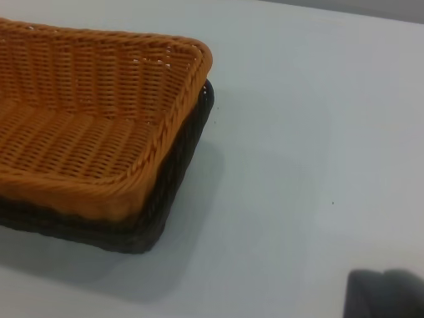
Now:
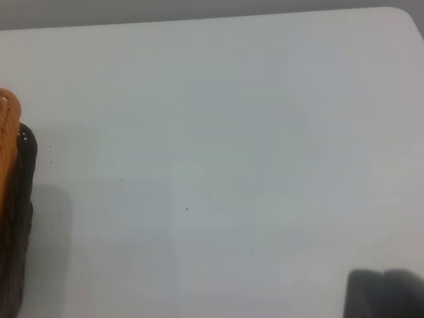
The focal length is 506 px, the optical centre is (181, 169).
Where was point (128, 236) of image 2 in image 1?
[269, 212]
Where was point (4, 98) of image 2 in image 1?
[199, 51]
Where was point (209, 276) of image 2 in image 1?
[340, 276]
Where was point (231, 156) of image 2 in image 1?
[396, 168]
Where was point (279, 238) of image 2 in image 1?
out of view
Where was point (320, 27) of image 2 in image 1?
out of view
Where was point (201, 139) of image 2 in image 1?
[368, 142]
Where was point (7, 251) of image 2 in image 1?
[166, 186]
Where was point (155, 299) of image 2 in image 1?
[280, 278]
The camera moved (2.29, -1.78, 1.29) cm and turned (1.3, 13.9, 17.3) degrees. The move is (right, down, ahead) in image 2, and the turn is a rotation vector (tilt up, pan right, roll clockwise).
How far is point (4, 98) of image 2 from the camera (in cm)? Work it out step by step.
Match in image 1: (199, 51)
Lens distortion: small
With the camera's turn undone = (199, 51) rotated by (-1.3, -13.9, -17.3) degrees = (41, 78)
Shift in x = 41 − 4 = 37 px
Pixels from centre = 41 − 181 = -140 px
Depth = (focal length × move right − pixels from centre × move ahead) ÷ shift = (506 × 2.29 − (-140) × 1.29) ÷ 37 = (1158.74 − (-180.6)) ÷ 37 = 1339.34 ÷ 37 = 36.2 cm
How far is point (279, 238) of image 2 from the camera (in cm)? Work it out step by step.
Match in image 1: out of view, so can't triangulate
Depth ≈ 40.2 cm
